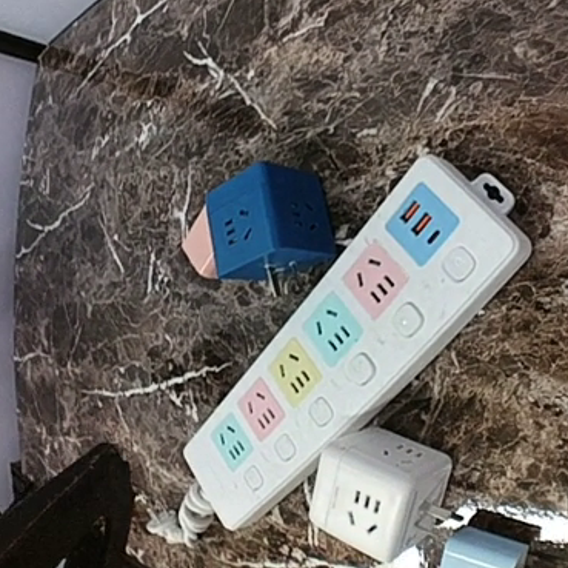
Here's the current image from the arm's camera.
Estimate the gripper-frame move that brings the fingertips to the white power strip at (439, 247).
It's 4.5 centimeters to the right, 4.5 centimeters down and 17.9 centimeters forward.
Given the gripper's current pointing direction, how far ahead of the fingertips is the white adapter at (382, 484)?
Close to 10.1 centimeters.
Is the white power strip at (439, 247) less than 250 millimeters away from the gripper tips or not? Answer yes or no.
yes
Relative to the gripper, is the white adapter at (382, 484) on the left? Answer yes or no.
no
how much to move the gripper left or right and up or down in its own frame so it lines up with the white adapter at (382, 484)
The sideways and vertical offset from the gripper's axis to the white adapter at (382, 484) is 1.5 centimeters to the right and 14.2 centimeters down.
